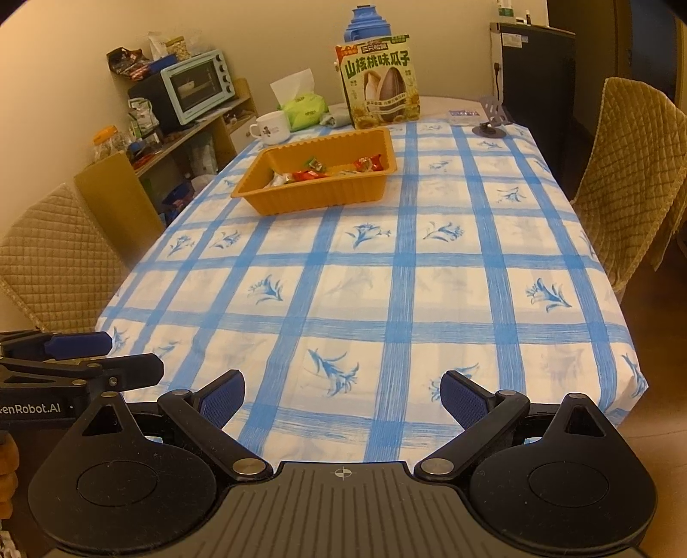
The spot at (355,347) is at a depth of 34 centimetres.
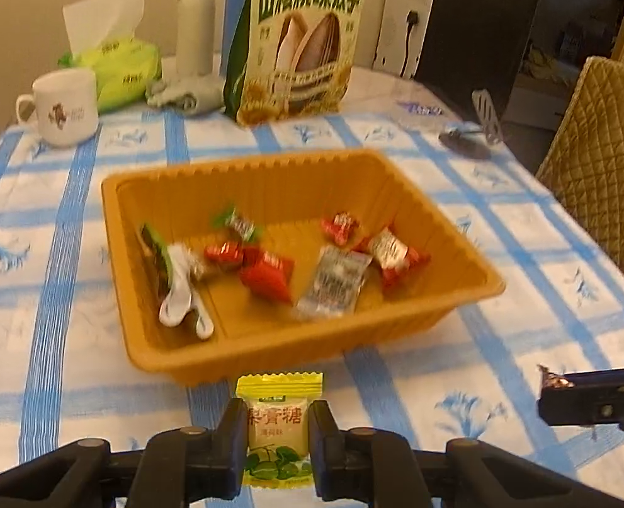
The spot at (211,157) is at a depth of 55 centimetres.
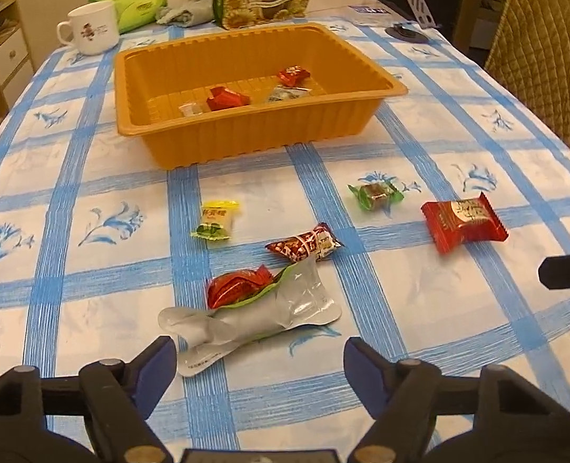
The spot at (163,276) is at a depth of 28 centimetres.
